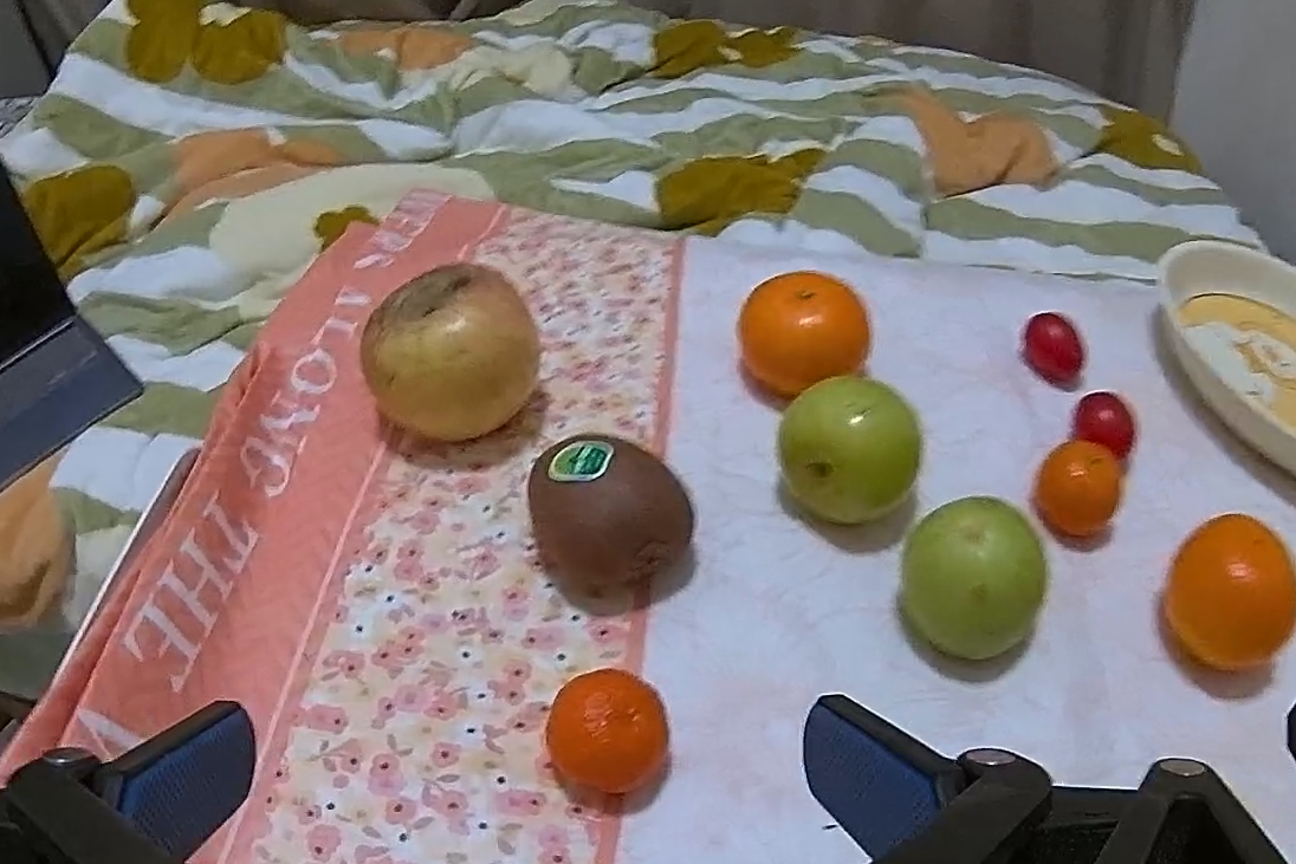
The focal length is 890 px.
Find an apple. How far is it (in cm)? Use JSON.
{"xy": [850, 434], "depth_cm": 29.4}
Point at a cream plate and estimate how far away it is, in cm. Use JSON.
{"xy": [1198, 268], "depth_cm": 39.7}
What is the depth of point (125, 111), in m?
0.99
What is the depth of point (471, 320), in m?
0.33
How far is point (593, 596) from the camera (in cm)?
30.8
